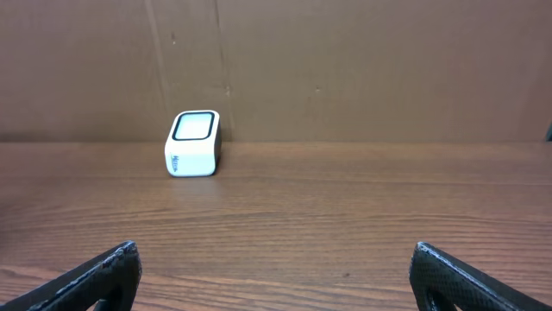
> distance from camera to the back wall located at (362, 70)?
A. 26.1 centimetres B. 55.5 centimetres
B. 55.5 centimetres
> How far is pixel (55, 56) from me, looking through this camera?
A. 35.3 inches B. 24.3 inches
B. 24.3 inches
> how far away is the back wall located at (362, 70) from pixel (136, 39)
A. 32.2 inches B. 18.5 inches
B. 18.5 inches
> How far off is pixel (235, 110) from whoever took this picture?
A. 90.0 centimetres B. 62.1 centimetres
B. 62.1 centimetres
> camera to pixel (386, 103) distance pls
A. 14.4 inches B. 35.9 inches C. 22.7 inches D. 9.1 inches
C. 22.7 inches
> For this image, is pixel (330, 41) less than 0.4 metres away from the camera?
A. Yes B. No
B. No
